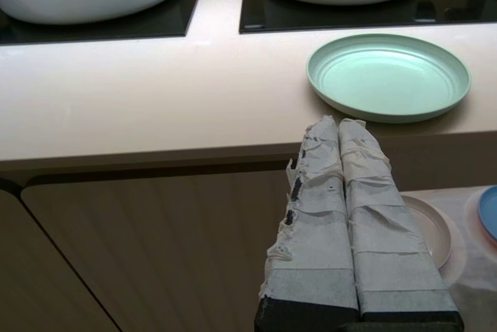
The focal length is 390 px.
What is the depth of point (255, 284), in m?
0.586
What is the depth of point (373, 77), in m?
0.513
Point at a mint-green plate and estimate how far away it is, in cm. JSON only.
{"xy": [389, 77], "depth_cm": 51.5}
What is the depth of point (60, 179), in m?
0.426
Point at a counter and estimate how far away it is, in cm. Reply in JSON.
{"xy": [102, 109], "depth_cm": 47.3}
